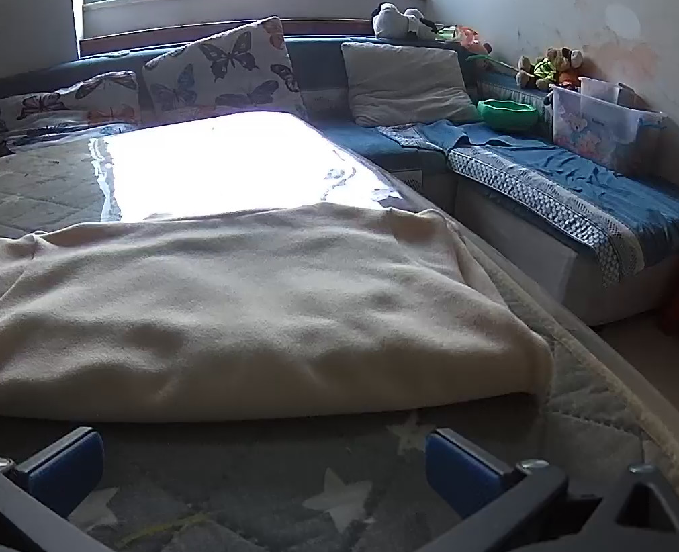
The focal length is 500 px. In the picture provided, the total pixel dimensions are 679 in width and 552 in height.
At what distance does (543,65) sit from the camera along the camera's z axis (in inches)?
79.73

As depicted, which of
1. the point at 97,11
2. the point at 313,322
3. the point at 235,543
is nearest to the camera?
the point at 235,543

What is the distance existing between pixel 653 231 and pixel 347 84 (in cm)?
148.1

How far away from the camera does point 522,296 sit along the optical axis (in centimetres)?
28.1

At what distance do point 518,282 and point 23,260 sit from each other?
0.294 metres

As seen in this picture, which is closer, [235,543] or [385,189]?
[235,543]

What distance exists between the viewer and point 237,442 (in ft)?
0.575

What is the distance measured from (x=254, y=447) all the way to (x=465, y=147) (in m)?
1.744

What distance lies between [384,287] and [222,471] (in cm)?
11.1

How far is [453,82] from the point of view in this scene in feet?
7.289

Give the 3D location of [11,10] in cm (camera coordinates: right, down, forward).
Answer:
(-135.2, -120.4, 159.2)

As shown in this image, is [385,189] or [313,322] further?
[385,189]

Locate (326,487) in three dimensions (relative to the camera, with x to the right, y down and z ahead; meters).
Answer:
(-0.003, 0.072, 0.160)

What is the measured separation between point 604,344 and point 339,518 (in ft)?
0.580

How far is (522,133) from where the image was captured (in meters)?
1.966

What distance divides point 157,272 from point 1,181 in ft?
1.248

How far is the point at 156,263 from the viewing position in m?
0.248

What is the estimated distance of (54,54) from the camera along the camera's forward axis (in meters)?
1.771

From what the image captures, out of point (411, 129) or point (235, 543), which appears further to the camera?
point (411, 129)

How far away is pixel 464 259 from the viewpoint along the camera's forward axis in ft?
0.898

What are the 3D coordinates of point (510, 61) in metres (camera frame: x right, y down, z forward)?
(0.935, -1.131, 2.365)

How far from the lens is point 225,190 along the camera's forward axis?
1.341 ft

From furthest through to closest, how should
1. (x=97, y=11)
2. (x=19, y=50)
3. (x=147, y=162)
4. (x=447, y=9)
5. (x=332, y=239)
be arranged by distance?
1. (x=447, y=9)
2. (x=97, y=11)
3. (x=19, y=50)
4. (x=147, y=162)
5. (x=332, y=239)
